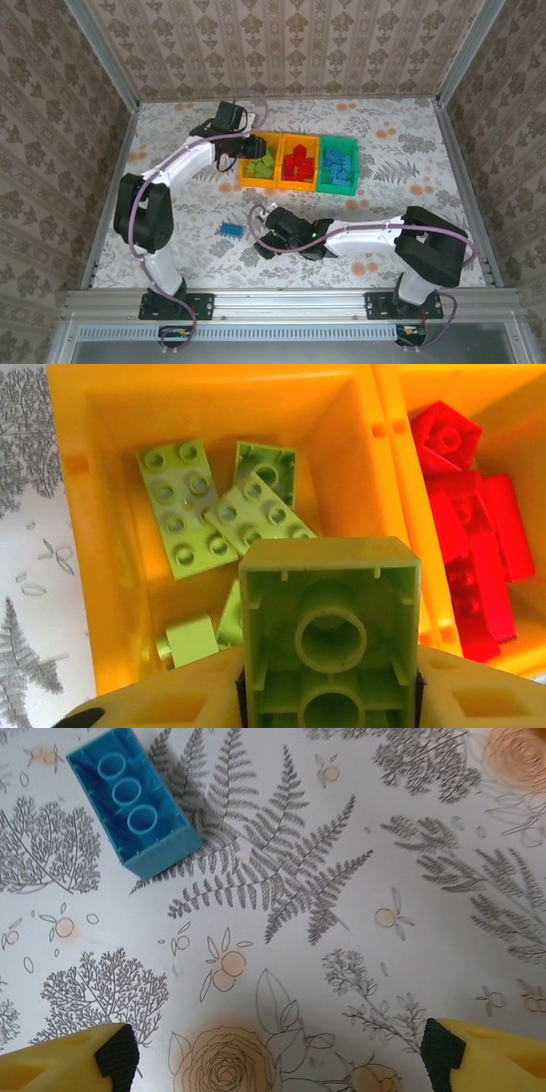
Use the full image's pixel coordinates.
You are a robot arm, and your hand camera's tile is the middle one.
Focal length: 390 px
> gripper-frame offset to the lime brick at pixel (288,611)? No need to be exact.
left: 1 centimetre, up: 2 centimetres and back: 1 centimetre
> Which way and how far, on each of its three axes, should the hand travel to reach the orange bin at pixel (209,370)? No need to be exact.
left: 4 centimetres, up: 6 centimetres and forward: 8 centimetres
